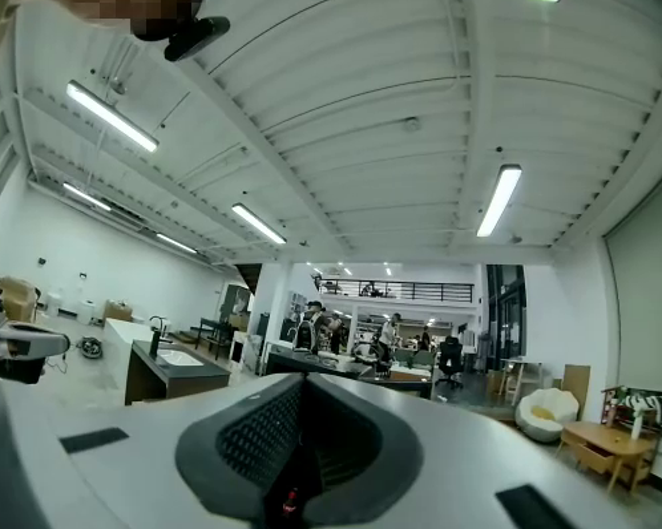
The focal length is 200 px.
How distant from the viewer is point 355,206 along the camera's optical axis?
8.768 ft

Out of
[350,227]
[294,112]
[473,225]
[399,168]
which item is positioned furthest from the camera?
[350,227]

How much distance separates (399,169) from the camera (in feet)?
6.445

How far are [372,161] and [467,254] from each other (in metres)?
2.352

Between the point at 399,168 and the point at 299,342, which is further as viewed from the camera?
the point at 299,342

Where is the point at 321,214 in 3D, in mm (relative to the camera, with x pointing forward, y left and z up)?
(2785, 135, 704)

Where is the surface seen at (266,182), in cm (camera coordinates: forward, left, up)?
(240.1, 81.0, 105.9)

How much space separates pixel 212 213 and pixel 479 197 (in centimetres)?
380.9

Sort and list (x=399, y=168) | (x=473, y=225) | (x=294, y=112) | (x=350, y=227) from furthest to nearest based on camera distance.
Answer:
(x=350, y=227)
(x=473, y=225)
(x=399, y=168)
(x=294, y=112)

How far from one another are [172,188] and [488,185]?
4.068 metres

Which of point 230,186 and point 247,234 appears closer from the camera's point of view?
point 230,186

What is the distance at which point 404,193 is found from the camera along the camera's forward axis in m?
2.277

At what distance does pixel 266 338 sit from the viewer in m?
3.682

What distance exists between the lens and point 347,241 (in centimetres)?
362.1

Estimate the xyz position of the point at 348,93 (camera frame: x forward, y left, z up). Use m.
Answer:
(1.304, -0.162, 1.320)

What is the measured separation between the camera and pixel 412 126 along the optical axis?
148.5 centimetres

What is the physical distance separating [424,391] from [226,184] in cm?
298.5

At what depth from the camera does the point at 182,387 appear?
0.890 meters

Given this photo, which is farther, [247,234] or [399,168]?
[247,234]

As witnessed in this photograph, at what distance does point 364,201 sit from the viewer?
2.547 metres

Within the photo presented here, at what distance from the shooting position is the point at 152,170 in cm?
208.2

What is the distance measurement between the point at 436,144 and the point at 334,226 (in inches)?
73.95

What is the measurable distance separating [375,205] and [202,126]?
221.1cm
